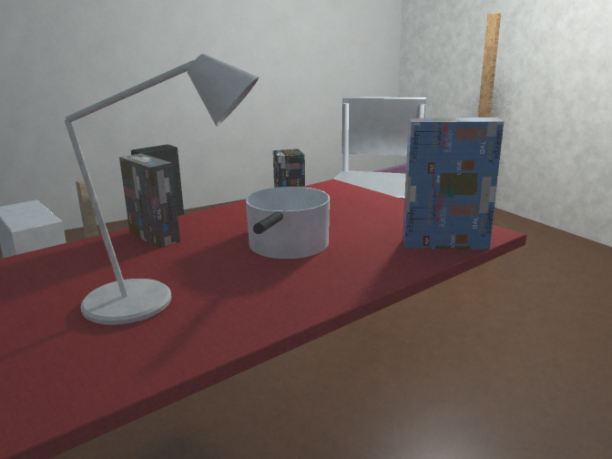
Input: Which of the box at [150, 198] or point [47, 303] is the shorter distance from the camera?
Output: point [47, 303]
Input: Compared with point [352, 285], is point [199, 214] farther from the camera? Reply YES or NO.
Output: YES
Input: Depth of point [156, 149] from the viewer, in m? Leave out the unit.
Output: 2.49
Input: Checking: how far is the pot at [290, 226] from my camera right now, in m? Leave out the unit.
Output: 1.21
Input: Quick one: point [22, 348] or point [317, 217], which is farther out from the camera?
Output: point [317, 217]
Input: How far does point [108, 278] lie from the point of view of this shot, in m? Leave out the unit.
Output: 1.15
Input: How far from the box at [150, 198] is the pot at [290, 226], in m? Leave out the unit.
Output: 0.35
